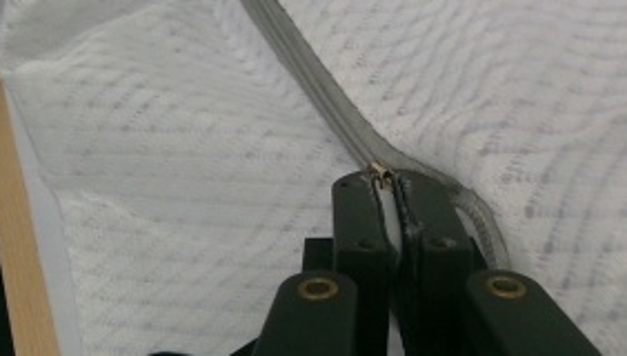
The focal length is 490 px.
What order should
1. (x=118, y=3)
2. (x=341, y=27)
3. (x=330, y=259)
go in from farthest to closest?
1. (x=118, y=3)
2. (x=341, y=27)
3. (x=330, y=259)

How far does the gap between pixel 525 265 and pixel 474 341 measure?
1.24 inches

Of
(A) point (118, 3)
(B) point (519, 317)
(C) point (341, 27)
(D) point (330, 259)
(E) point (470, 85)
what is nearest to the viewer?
(B) point (519, 317)

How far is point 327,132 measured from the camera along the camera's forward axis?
134 millimetres

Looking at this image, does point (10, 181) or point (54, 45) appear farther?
point (10, 181)

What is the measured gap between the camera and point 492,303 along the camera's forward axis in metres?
0.06

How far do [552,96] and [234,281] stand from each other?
0.303 ft

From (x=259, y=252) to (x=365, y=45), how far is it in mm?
71

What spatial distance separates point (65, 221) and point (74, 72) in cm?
4.8

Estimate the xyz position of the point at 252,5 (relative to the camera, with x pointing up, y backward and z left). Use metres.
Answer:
(0.059, -0.170, 0.020)

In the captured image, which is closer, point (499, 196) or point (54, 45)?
point (499, 196)

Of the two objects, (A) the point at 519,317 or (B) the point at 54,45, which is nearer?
(A) the point at 519,317

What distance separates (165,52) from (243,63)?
26 mm

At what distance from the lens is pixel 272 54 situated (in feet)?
0.53

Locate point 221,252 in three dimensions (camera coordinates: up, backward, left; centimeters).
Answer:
(-1.9, -12.3, 2.3)

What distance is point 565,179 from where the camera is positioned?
0.10m

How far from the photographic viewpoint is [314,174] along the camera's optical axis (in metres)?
0.12

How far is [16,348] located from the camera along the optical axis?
0.17m

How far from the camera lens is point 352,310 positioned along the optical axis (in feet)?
0.21

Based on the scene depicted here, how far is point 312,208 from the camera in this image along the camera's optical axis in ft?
0.39

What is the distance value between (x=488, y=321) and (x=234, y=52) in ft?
0.44

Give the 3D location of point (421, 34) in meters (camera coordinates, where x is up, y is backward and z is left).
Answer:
(0.043, -0.144, -0.032)

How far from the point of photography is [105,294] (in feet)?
0.43
